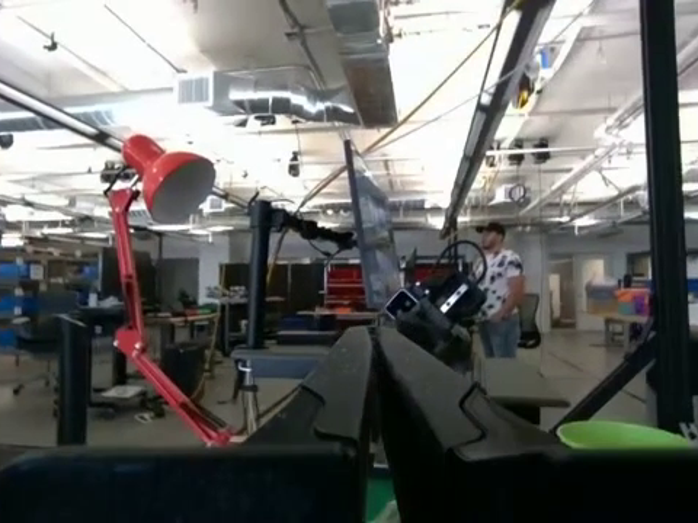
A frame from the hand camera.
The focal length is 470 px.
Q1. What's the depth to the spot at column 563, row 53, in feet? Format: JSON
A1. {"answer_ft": 12.4}

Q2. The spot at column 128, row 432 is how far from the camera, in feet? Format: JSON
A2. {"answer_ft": 12.1}

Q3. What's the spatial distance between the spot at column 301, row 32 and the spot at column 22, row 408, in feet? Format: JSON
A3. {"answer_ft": 13.4}

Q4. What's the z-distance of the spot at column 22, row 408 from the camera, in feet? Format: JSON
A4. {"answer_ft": 13.6}

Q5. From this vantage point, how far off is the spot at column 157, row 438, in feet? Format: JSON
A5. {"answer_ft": 11.7}

